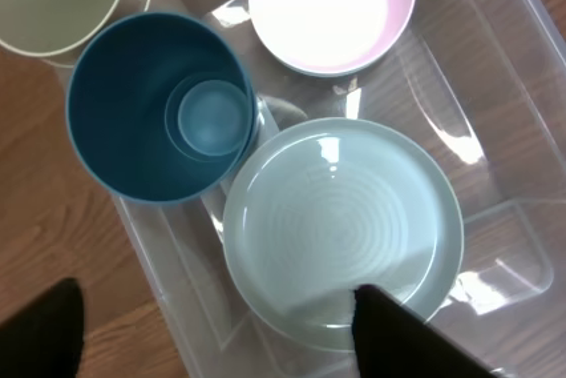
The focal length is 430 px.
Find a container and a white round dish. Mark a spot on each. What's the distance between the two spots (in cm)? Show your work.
Container: pixel (476, 85), depth ≈ 36.0 cm
White round dish: pixel (343, 220), depth ≈ 36.4 cm
Offset across the image ≈ 15.9 cm
Depth offset = 36.4 - 36.0 = 0.4 cm
Straight-line distance = sqrt(offset across the image^2 + depth offset^2) = sqrt(15.9^2 + 0.4^2) = 15.9 cm
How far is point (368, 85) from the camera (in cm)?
37.8
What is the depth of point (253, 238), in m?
0.373
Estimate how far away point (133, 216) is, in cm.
29.2
